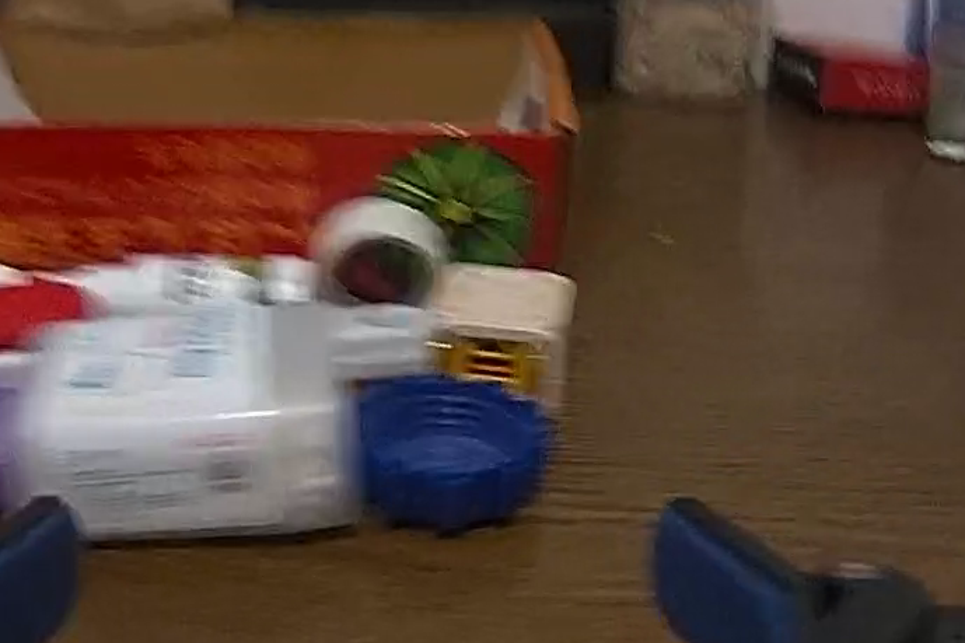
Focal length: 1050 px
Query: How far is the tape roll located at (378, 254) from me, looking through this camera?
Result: roughly 354 mm
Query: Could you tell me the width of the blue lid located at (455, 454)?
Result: roughly 50 mm
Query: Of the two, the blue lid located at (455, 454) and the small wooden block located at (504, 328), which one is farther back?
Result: the small wooden block
